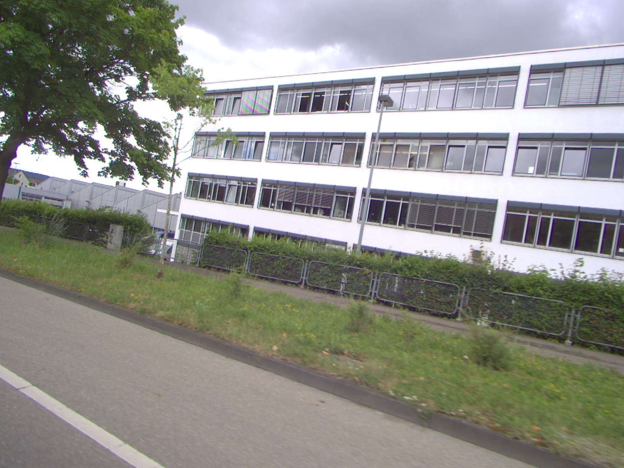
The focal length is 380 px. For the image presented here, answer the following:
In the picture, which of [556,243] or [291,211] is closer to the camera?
[556,243]

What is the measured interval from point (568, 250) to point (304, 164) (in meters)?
17.7

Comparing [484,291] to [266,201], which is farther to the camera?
[266,201]

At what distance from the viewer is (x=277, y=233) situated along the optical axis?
2953cm

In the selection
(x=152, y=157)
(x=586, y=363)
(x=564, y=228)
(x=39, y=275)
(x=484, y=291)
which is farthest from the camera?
(x=564, y=228)

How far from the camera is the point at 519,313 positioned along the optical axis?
30.8 feet

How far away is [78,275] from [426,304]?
332 inches

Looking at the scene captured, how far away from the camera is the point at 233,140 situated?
351 inches

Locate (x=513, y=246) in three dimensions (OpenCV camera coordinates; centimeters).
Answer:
(1106, 65, 2089)

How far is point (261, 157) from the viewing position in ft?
102

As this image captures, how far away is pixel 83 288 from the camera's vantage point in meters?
7.11

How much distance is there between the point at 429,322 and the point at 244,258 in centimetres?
747

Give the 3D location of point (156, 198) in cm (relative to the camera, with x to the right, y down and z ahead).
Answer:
(-2953, -645, 7447)

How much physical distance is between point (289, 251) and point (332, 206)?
1452cm

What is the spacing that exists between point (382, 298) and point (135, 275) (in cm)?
662

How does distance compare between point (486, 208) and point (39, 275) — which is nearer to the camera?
point (39, 275)

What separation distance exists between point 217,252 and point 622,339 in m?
12.8

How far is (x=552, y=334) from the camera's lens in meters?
8.96

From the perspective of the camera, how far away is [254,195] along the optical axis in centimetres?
3122

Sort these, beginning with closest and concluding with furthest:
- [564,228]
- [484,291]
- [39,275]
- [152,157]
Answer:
[39,275] → [484,291] → [152,157] → [564,228]

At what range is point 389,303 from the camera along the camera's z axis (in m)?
11.5

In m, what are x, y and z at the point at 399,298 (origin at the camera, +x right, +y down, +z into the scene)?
(2.56, 1.82, 11.17)

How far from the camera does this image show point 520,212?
894 inches
